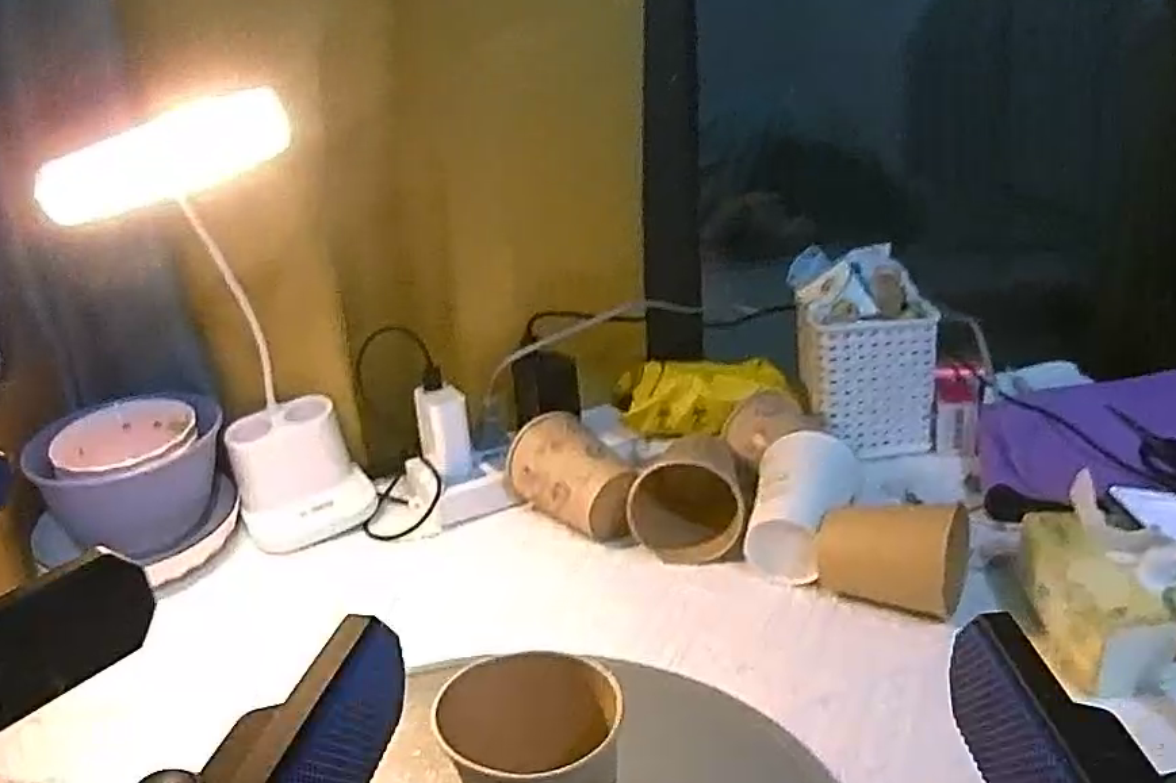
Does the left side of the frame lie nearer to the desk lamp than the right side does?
yes
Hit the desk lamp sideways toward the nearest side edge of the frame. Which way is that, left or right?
left
